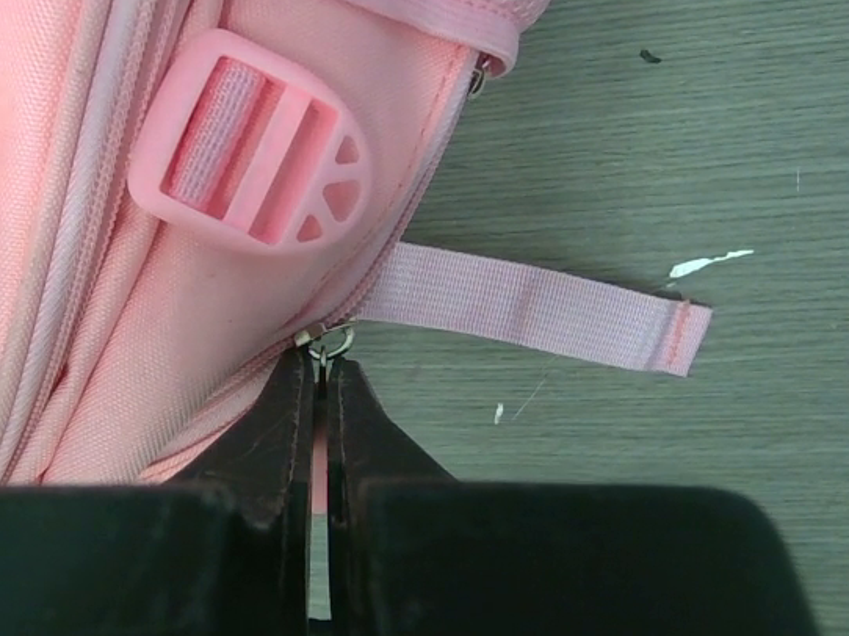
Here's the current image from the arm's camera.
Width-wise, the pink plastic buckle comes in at 1.6 inches.
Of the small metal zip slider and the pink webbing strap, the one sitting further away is the pink webbing strap.
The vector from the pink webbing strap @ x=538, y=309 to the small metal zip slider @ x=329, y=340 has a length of 4.8 inches.
